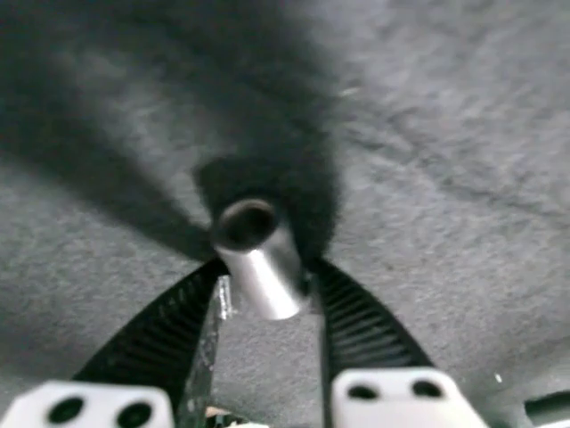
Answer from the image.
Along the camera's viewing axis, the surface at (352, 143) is 9.0 cm out.
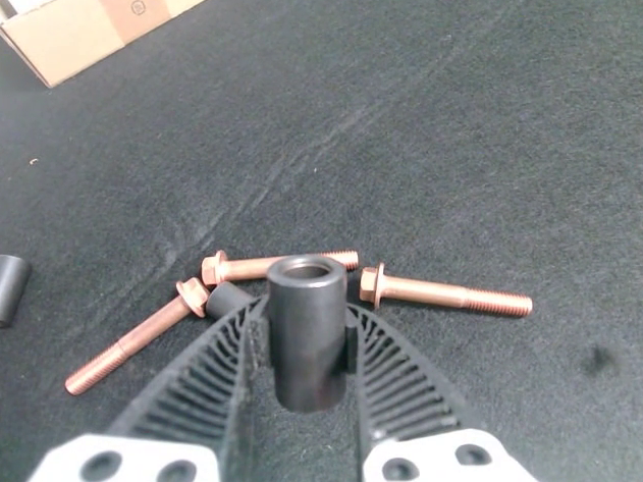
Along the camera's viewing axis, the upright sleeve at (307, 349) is 11.4 cm out.
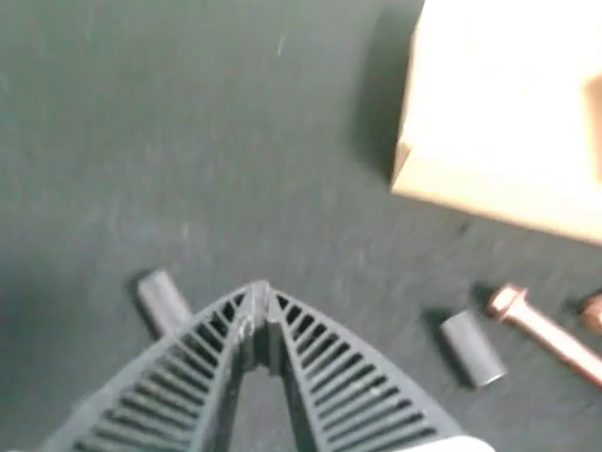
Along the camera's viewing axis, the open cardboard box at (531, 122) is 37.0 cm out.
